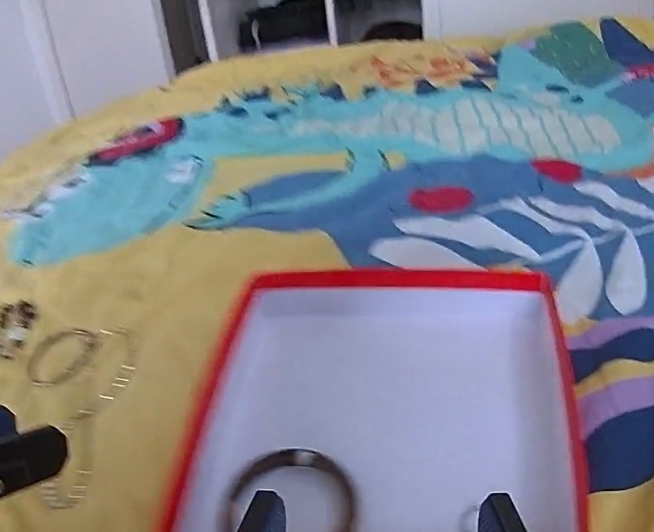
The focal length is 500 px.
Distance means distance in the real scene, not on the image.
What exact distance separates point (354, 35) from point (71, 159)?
1.207 metres

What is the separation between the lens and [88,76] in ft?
6.704

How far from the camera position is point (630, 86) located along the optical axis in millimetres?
636

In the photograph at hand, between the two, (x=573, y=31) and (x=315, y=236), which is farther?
(x=573, y=31)

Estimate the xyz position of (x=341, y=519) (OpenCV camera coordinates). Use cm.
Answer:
(0.6, 12.9, 23.3)

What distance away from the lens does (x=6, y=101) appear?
191.0 cm

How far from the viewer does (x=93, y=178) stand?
733 millimetres

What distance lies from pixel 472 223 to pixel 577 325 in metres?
0.134

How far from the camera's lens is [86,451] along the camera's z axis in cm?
30.0

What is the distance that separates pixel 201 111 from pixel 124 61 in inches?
51.60

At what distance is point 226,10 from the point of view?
60.21 inches

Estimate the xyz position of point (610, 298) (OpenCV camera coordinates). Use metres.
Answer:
(0.204, 0.016, 0.321)

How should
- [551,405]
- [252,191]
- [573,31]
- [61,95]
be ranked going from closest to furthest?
[551,405]
[252,191]
[573,31]
[61,95]

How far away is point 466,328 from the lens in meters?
0.327

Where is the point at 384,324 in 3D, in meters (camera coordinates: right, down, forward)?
(0.040, 0.040, 0.342)

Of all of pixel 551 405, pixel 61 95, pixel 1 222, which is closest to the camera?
pixel 551 405

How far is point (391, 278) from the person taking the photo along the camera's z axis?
332 millimetres

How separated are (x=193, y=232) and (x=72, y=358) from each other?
17.6 cm

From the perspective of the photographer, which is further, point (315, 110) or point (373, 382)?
point (315, 110)

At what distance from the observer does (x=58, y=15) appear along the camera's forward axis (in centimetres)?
189.9

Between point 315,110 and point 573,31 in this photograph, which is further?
point 573,31

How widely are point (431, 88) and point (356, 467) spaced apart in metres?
0.689

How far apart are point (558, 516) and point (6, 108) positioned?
2530 mm
